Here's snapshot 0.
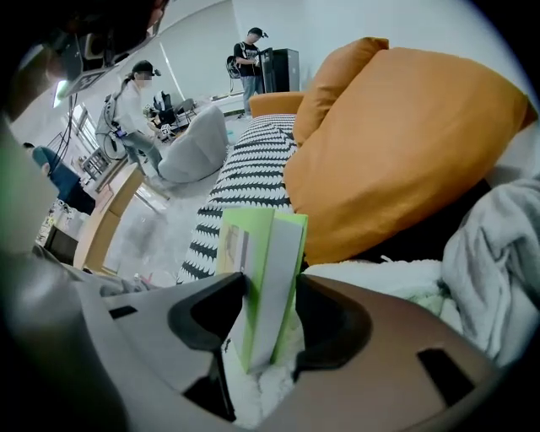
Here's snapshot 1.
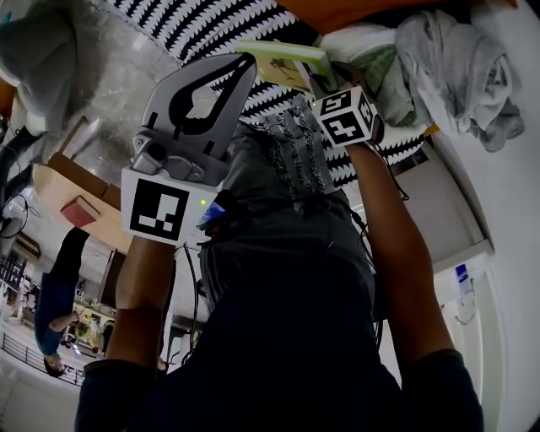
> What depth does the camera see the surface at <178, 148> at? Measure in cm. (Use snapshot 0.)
About 72.9cm.
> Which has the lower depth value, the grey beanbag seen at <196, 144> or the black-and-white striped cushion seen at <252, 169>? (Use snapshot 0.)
The black-and-white striped cushion.
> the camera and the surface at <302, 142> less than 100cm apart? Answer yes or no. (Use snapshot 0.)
Yes.
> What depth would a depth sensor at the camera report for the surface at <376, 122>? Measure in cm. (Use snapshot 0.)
About 12.3cm.
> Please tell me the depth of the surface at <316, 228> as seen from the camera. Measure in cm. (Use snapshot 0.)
About 19.9cm.
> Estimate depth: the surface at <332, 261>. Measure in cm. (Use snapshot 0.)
About 19.0cm.
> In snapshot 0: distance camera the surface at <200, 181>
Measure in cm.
About 106.2cm.
